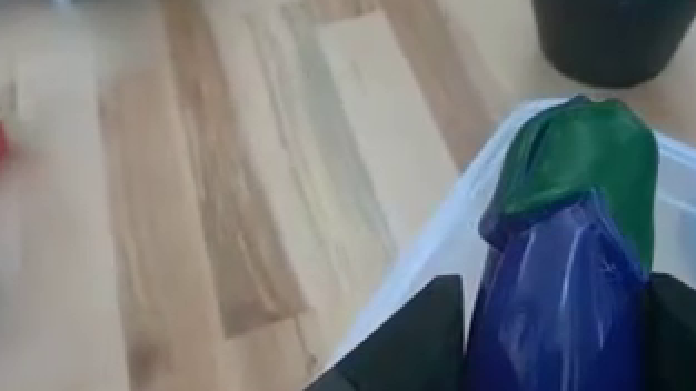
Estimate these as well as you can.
Is the spot at (394, 145) more remote from the camera than the purple eggplant at (559, 361)? (yes/no)

Yes.

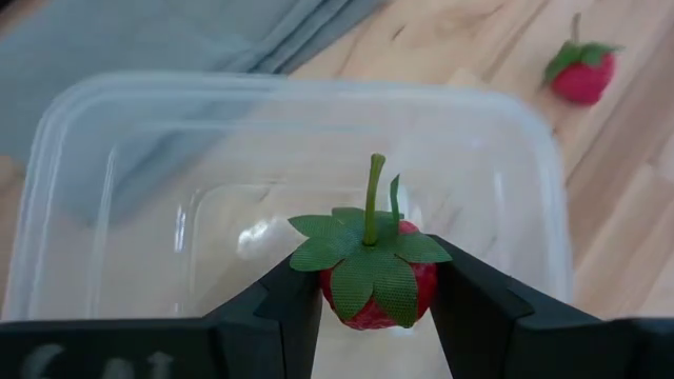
Is the spot at (368, 52) more remote from the camera than the red strawberry at (371, 276)? (yes/no)

Yes.

